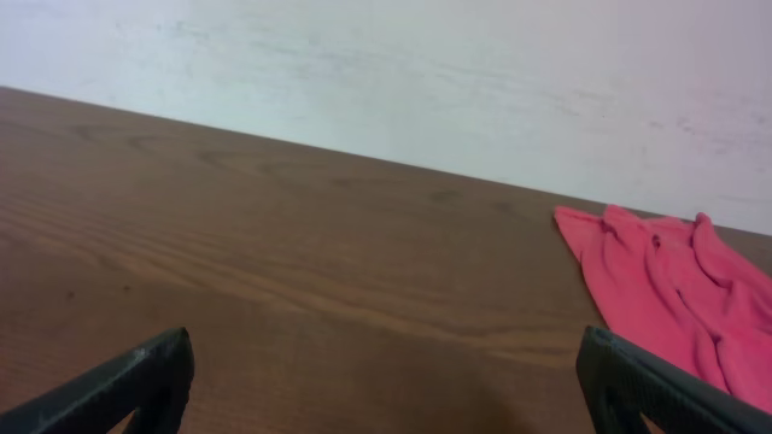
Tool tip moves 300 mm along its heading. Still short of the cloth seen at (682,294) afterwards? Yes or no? no
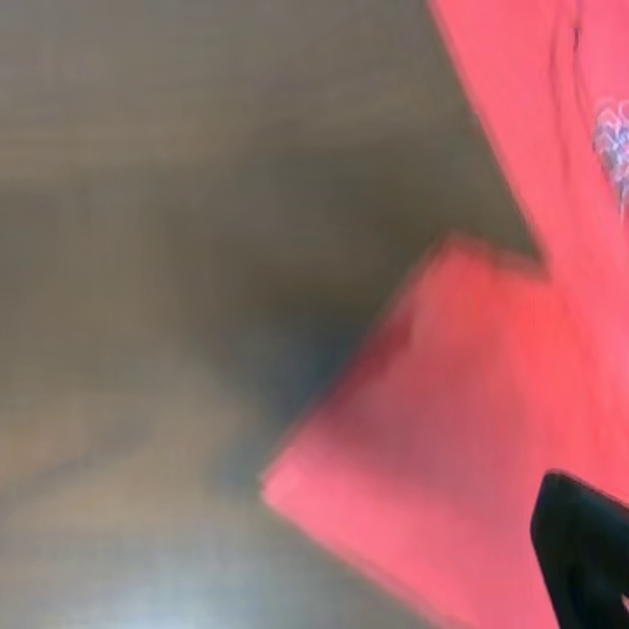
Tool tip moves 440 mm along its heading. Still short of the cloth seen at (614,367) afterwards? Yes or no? no
